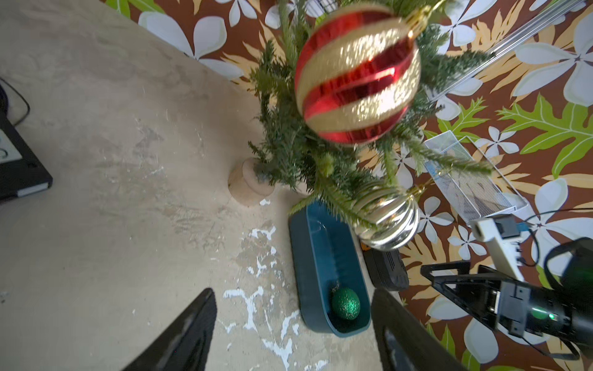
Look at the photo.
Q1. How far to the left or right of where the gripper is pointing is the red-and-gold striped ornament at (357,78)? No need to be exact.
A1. right: 3 cm

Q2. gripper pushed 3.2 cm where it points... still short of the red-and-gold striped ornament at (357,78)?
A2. yes

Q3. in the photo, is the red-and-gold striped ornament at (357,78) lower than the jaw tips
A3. no

